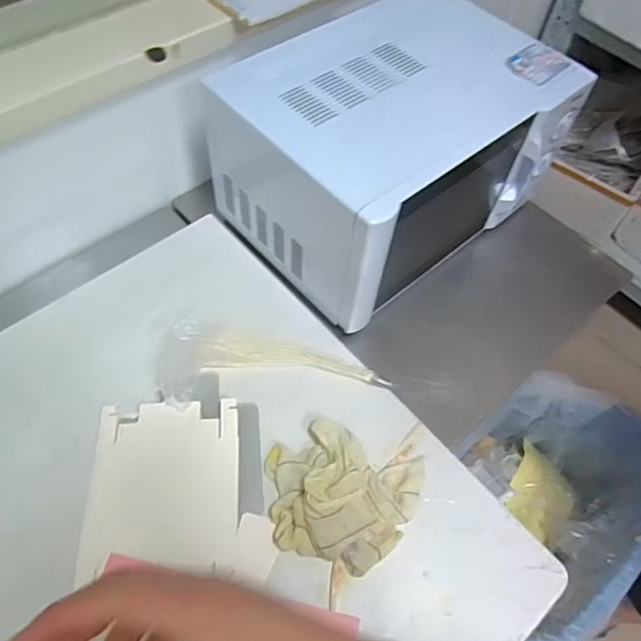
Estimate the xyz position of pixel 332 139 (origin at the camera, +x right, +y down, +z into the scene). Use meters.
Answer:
(0.014, -0.222, 0.661)

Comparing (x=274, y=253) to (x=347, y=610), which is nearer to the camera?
(x=347, y=610)

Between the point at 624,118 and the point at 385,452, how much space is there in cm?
151.2

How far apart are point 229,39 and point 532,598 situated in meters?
0.81

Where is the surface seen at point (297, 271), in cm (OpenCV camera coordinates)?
(-3.3, -7.2, 79.8)

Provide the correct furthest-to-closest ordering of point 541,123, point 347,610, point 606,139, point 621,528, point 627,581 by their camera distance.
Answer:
1. point 606,139
2. point 621,528
3. point 627,581
4. point 541,123
5. point 347,610

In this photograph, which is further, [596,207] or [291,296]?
[596,207]

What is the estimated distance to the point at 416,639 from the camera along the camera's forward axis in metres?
0.59

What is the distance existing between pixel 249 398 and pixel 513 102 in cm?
52.4

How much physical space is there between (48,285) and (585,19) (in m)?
1.35

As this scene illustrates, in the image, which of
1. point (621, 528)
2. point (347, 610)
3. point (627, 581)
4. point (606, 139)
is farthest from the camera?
point (606, 139)

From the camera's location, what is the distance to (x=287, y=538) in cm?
62.3

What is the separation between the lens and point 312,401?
0.73 meters

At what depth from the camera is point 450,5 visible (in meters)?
0.82

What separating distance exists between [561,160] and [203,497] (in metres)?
1.44

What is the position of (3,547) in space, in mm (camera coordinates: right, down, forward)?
(-365, 261, 641)

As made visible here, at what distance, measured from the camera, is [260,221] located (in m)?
0.80

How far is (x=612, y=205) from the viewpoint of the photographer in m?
1.64

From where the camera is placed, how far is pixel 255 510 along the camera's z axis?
0.65 metres

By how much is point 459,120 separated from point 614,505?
0.81m

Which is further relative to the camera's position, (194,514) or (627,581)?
(627,581)

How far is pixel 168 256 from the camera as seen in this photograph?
0.83m

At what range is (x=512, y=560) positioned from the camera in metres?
0.65
